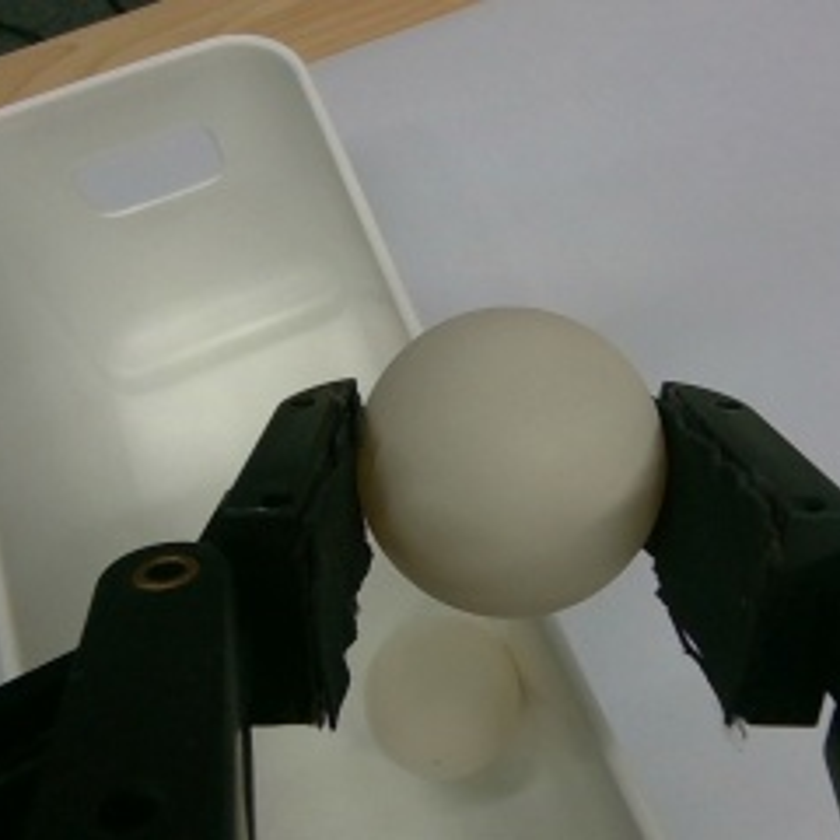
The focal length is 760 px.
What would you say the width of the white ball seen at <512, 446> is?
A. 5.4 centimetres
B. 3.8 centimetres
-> B.
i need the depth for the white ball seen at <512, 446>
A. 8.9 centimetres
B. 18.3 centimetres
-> A.
